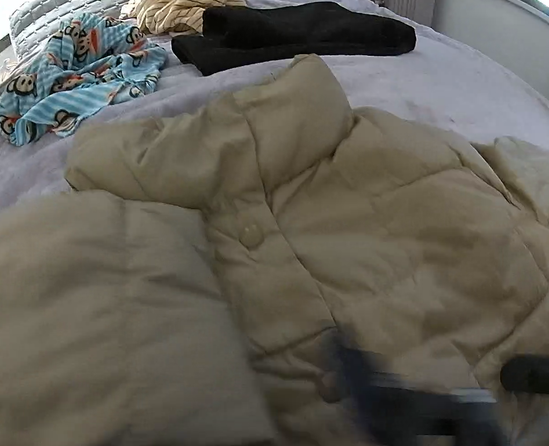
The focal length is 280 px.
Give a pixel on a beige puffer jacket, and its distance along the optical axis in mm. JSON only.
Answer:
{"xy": [347, 226], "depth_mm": 169}

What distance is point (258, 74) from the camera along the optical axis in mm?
333

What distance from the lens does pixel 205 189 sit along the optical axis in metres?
0.17

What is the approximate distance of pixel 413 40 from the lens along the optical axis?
1.564ft

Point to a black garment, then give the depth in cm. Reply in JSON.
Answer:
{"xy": [301, 33], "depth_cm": 41.1}

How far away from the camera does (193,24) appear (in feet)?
1.95

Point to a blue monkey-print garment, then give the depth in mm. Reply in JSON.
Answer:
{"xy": [74, 76], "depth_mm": 364}

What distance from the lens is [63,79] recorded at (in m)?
0.35

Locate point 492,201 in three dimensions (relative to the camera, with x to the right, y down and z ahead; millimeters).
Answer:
(166, -22, 168)

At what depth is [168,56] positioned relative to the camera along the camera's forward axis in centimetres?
48.7

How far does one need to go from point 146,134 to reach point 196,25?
0.64m

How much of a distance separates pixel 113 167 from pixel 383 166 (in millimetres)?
184

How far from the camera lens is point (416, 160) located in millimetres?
188

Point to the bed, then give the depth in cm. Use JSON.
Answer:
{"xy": [459, 80], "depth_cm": 39.9}

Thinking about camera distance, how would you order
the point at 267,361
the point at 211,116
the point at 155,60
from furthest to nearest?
the point at 155,60, the point at 211,116, the point at 267,361

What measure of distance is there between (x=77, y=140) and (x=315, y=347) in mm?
234

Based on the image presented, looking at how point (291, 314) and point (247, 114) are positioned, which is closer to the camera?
point (291, 314)

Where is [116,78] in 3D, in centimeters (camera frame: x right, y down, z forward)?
(-24.2, -23.8, 35.4)

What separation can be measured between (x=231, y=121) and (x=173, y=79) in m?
0.26

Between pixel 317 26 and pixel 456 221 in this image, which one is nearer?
pixel 456 221

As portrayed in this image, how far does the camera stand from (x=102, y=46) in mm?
422

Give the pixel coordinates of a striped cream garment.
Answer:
(183, 10)
